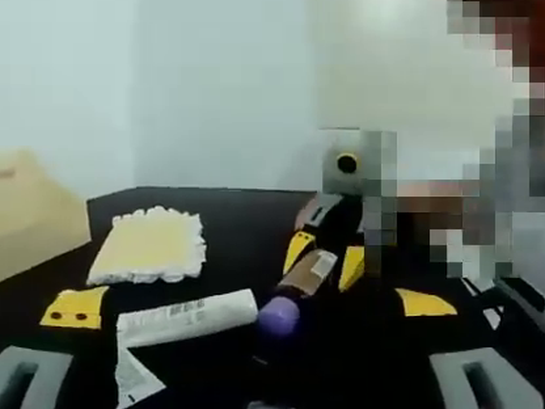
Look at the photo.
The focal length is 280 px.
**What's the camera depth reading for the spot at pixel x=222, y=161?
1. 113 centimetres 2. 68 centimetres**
2. 68 centimetres

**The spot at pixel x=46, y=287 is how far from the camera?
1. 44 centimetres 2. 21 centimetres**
2. 21 centimetres

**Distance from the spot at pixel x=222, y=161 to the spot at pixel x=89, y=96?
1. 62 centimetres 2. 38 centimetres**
2. 38 centimetres

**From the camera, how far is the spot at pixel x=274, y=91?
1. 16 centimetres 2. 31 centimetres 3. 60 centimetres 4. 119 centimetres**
3. 60 centimetres

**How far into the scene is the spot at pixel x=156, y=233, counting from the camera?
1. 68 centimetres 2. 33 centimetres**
2. 33 centimetres

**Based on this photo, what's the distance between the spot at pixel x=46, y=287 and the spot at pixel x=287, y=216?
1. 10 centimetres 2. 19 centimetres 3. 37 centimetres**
3. 37 centimetres

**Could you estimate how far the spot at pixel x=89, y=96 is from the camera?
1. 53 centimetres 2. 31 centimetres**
1. 53 centimetres

